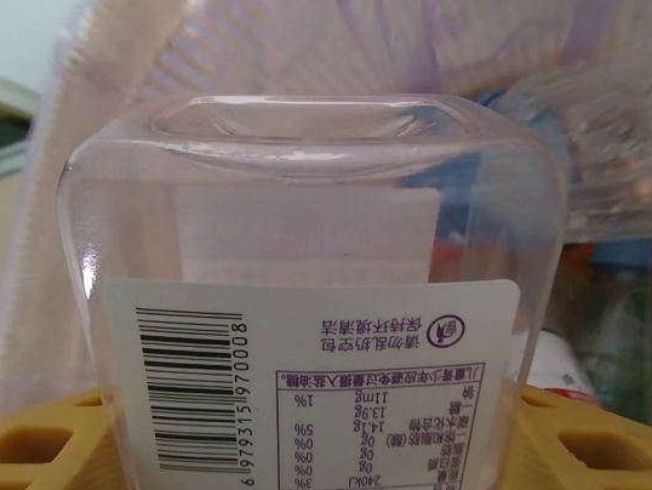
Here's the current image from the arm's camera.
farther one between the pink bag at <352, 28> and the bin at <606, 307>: The bin.
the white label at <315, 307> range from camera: 0.057 metres.
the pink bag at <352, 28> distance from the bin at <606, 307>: 0.165 metres.
